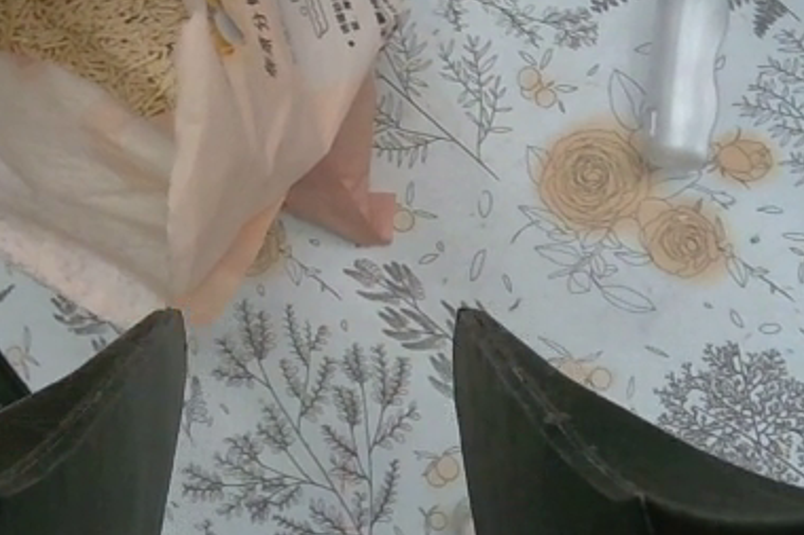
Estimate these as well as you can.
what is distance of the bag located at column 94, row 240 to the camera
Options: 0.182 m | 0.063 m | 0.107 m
0.182 m
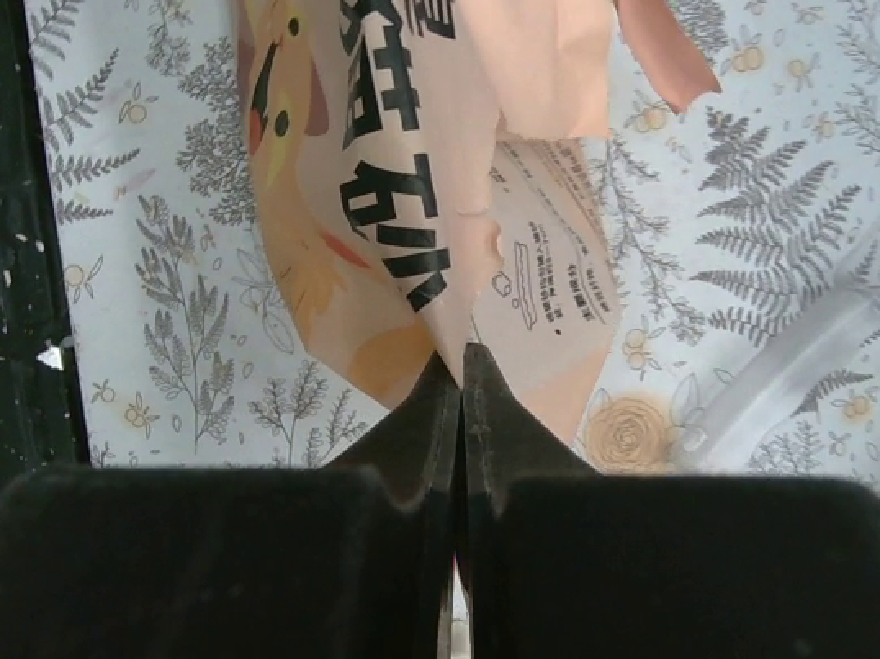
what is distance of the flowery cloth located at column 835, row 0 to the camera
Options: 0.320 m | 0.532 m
0.320 m
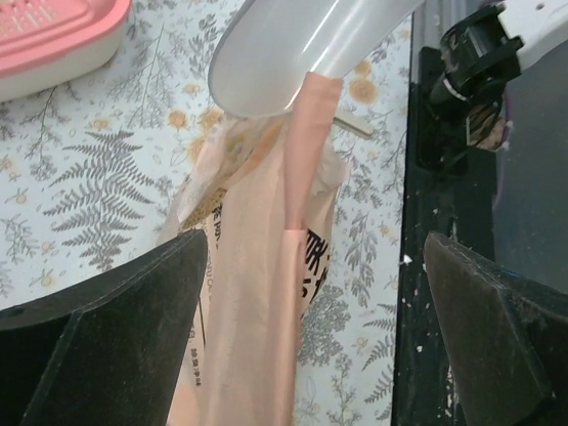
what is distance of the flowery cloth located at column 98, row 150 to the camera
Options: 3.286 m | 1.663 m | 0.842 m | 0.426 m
0.426 m
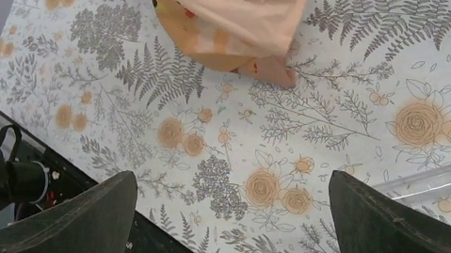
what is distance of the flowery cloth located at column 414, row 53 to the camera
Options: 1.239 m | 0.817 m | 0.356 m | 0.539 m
0.356 m
